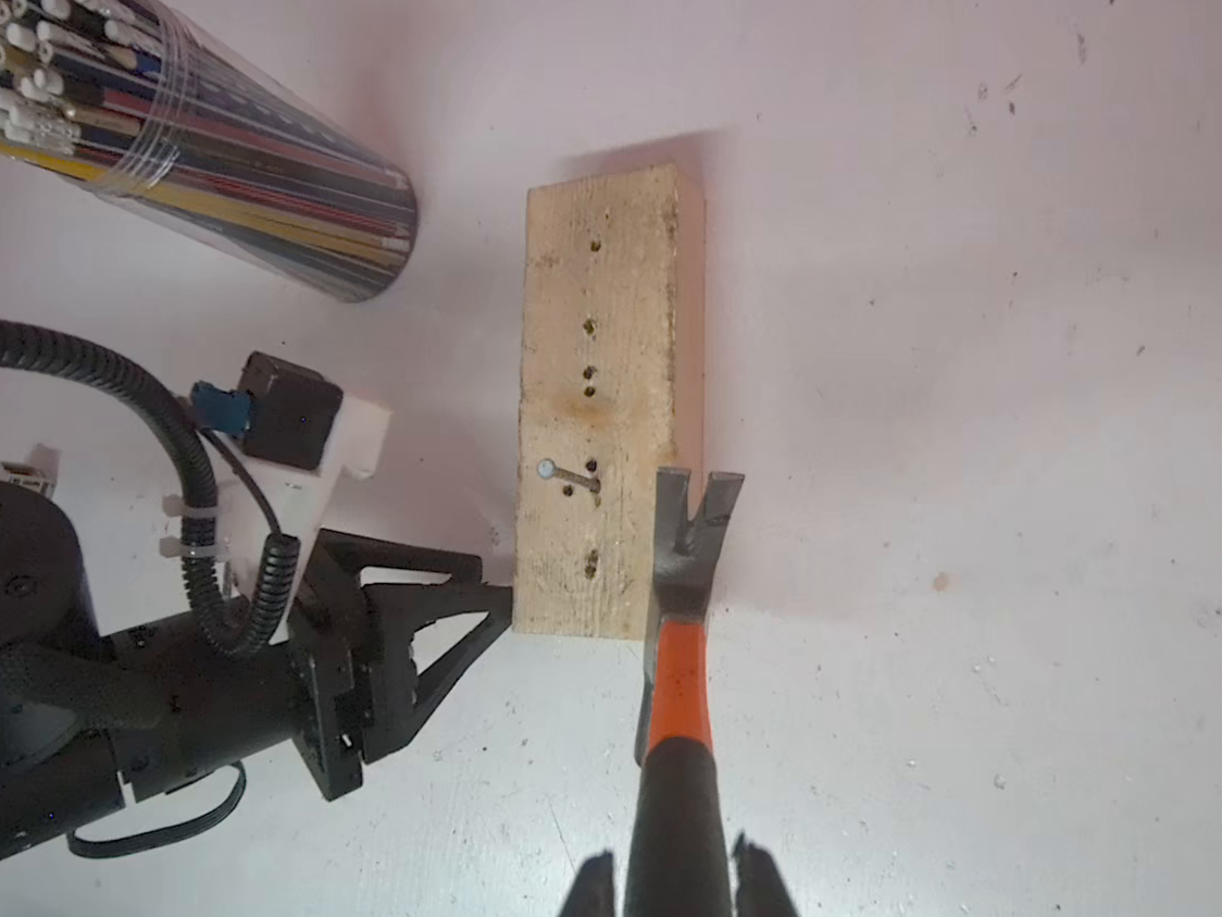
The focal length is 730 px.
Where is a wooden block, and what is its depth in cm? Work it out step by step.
Location: (613, 271)
Opposite edges: (604, 637), (617, 175)
Size in the image = √((617 − 604)² + (637 − 175)²) = 462 px
Physical size ≈ 20.0 cm
Distance from the camera = focal length × physical size ÷ size in the image = 730 × 20.0 ÷ 462 = 31.6 cm
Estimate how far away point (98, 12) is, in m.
0.278
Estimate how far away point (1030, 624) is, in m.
0.297
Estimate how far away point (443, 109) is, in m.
0.438
